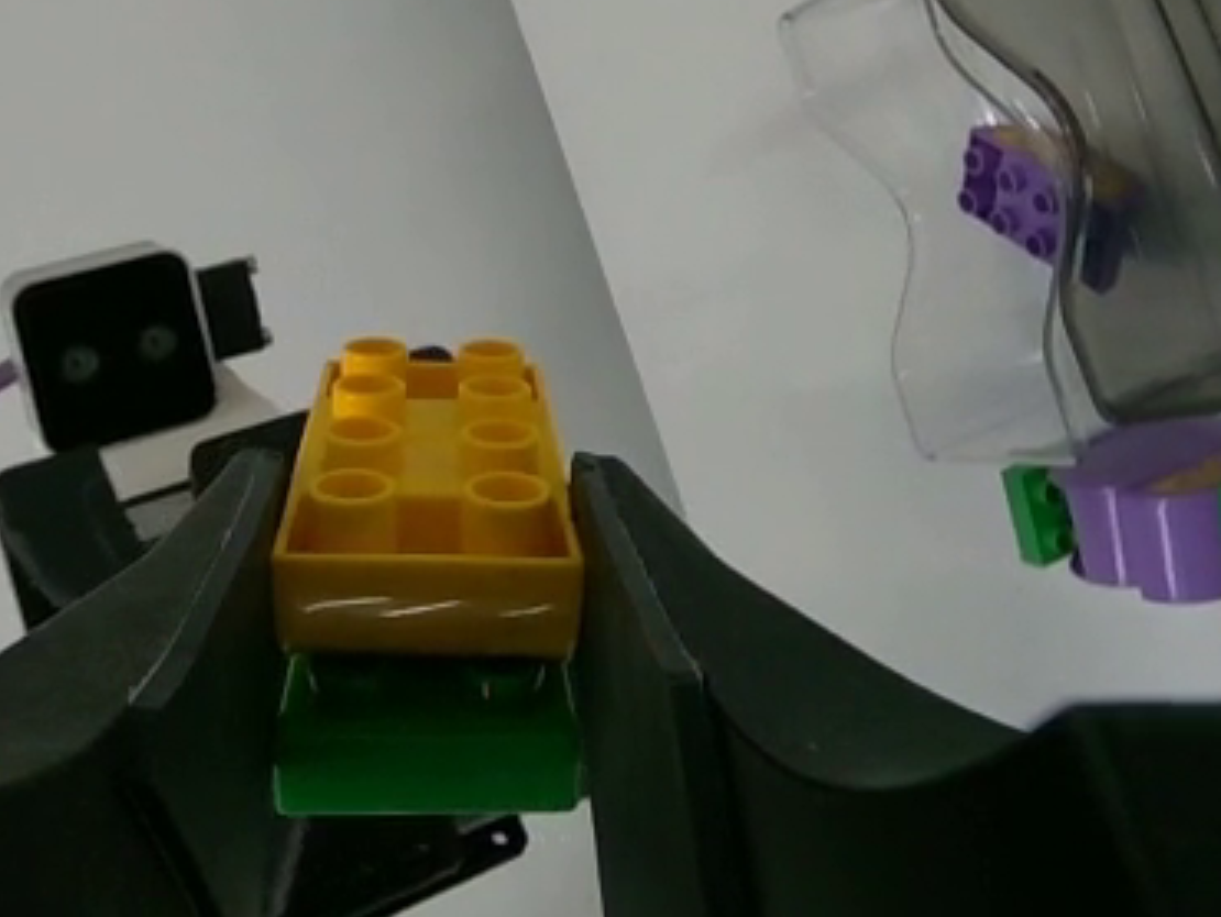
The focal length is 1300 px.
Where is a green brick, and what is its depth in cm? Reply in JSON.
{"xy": [384, 733], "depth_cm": 12.4}
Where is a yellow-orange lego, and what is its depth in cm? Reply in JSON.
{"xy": [427, 542], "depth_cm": 13.1}
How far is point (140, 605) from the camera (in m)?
0.095
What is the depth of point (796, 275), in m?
0.614
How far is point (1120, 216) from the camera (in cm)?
38.0
